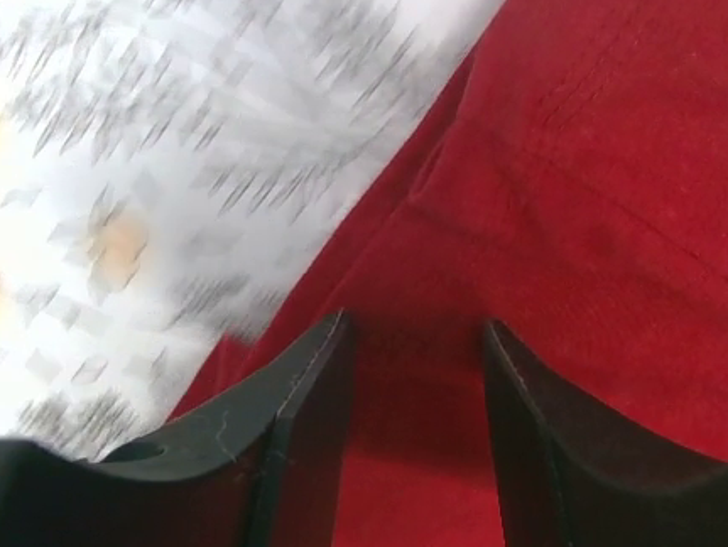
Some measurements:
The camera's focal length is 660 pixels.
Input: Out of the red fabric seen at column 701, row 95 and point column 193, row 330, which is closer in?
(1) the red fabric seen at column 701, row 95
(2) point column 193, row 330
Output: 1
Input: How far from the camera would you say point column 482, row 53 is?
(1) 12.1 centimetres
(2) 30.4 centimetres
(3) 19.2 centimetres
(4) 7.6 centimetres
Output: 1
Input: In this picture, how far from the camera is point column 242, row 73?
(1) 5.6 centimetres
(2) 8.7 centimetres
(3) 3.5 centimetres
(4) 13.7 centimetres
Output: 4
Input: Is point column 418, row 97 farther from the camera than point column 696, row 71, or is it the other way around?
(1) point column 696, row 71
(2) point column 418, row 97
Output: 2
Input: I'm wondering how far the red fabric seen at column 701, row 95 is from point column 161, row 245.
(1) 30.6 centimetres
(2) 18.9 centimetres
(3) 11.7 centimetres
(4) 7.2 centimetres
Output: 3
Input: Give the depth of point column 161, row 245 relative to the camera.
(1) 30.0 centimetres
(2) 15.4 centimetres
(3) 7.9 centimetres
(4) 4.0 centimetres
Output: 2
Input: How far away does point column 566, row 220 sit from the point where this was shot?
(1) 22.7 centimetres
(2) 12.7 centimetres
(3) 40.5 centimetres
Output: 2
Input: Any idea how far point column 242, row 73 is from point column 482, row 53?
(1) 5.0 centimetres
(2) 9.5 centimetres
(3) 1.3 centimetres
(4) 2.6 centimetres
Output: 1
